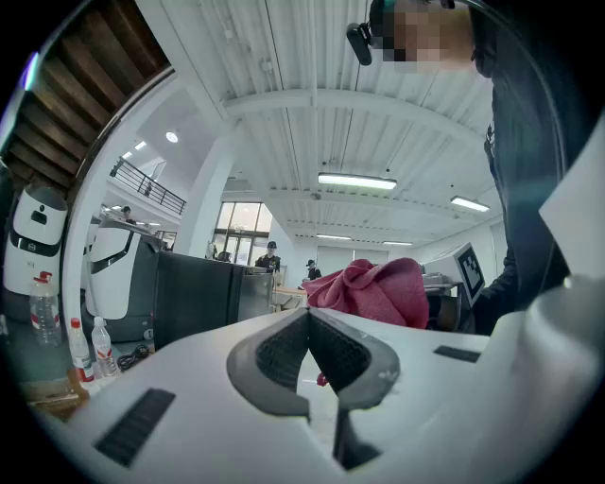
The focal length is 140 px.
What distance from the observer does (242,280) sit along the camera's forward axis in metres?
0.44

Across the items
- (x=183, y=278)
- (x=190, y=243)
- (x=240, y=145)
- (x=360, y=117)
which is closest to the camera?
(x=183, y=278)

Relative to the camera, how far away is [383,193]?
2.71 metres

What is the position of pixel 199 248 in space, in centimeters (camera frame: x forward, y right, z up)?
(122.4, -105.1, -9.1)

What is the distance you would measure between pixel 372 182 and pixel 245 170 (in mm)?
2040

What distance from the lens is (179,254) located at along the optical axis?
42.2cm

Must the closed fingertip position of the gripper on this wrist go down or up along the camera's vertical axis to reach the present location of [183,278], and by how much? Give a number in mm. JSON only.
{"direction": "down", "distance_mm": 85}

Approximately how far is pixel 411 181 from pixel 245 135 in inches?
113.49

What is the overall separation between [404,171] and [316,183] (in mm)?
1633

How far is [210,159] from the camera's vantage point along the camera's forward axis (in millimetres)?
1352

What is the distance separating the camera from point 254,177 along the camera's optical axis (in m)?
2.33

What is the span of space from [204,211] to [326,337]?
5.188 ft

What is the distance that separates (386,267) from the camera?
103mm

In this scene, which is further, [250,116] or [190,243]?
[250,116]

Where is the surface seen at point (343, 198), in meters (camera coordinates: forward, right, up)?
(2.902, 0.791, 0.847)

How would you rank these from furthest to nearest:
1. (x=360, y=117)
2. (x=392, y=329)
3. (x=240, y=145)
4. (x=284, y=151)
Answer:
(x=284, y=151) → (x=240, y=145) → (x=360, y=117) → (x=392, y=329)

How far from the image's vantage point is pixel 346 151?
1884 mm

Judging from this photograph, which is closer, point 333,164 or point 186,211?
point 186,211

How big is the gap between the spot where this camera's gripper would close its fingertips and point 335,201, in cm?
298.3

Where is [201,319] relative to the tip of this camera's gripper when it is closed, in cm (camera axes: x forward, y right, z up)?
(26.5, -35.5, -21.7)

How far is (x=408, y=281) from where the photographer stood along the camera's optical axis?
0.09 meters

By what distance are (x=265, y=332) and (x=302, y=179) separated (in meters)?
2.88

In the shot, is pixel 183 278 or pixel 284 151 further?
pixel 284 151

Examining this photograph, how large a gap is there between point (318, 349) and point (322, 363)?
0.01 meters

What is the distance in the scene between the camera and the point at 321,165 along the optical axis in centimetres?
225.3

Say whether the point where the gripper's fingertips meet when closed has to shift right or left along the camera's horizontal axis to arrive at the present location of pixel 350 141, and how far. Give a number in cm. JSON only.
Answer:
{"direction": "right", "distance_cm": 59.7}

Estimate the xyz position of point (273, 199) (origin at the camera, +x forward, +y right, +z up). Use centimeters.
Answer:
(326.1, -76.6, 92.5)
